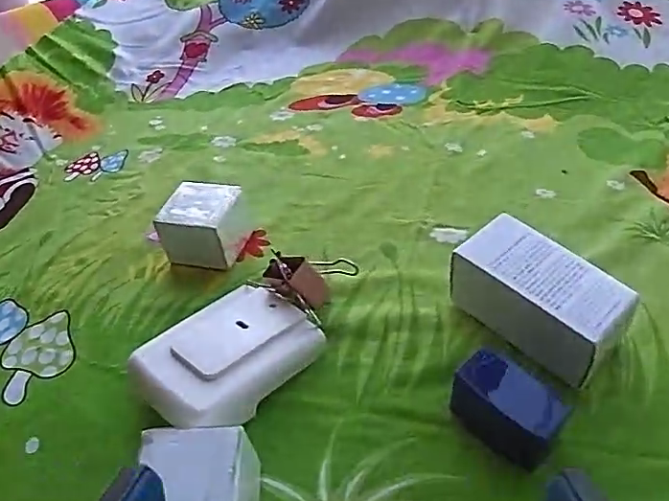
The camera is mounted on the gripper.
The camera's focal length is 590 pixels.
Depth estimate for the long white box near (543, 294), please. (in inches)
10.1 in
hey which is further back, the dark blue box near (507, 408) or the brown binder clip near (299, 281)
The brown binder clip
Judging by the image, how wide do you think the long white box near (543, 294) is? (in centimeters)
5.4 cm
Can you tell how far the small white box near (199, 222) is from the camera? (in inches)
12.7 in
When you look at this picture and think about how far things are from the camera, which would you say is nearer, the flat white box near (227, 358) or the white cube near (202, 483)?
The white cube
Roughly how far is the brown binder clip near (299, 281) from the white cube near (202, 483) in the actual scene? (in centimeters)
11.9 cm
